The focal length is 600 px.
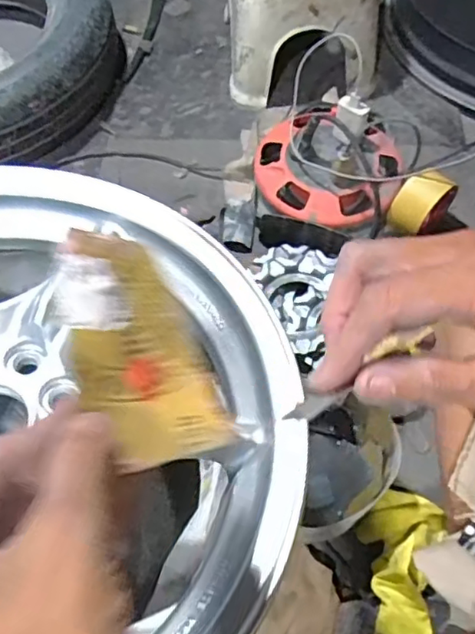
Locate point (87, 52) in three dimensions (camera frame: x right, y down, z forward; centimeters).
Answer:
(-22.5, -39.9, 88.2)

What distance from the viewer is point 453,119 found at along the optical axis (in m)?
0.948

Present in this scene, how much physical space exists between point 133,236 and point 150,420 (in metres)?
0.260

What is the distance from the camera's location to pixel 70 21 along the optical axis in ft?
2.787

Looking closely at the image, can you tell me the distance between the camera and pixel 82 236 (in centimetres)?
27.9

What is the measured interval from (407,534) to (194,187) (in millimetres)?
555

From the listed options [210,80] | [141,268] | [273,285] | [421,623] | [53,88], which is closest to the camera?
[141,268]

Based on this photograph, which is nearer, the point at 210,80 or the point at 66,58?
the point at 66,58

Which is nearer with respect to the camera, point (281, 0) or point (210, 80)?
point (281, 0)

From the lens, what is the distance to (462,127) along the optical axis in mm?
940

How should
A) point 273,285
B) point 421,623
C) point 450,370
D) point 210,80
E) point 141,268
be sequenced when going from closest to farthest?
point 450,370 → point 141,268 → point 421,623 → point 273,285 → point 210,80

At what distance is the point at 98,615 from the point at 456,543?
403mm

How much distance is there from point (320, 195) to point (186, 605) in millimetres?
547

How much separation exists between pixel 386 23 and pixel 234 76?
0.334 meters

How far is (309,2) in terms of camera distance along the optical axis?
80.7 centimetres

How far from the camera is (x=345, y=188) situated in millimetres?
773

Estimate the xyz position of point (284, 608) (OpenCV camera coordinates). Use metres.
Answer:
(0.047, 0.287, 0.619)

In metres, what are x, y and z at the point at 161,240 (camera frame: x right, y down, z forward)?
(-0.062, -0.063, 0.487)

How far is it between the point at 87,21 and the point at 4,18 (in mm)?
243

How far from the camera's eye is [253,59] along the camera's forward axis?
89.9cm

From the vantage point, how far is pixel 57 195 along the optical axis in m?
0.484

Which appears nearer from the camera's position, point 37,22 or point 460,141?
point 460,141

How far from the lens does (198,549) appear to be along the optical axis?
48.9cm
